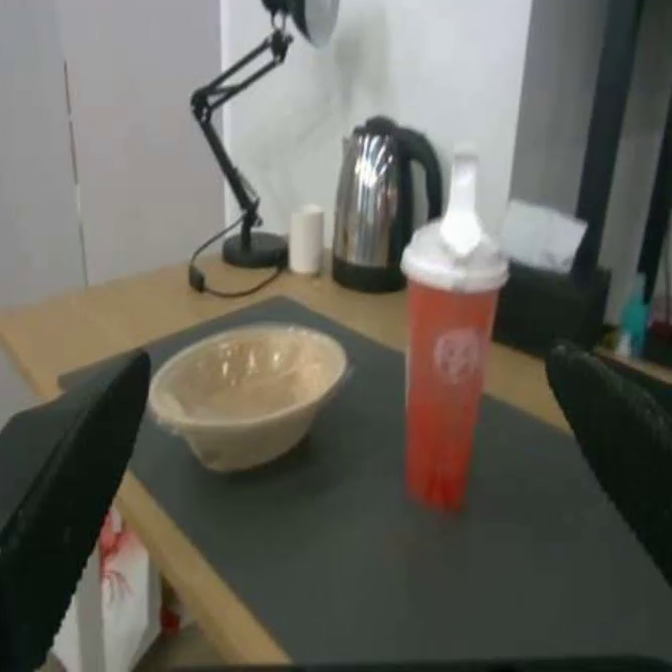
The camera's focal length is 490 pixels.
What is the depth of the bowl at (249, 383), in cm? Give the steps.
True span ≈ 14.6 cm
Edge pixels: (205, 339), (302, 436)
Span in the image = √((302 - 205)² + (436 - 339)²) = 137 px
Depth = focal length × true span / span in the image = 490 × 14.6 / 137 = 52.2 cm
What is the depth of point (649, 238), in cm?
125.6
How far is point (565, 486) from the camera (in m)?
0.496
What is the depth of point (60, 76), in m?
1.223
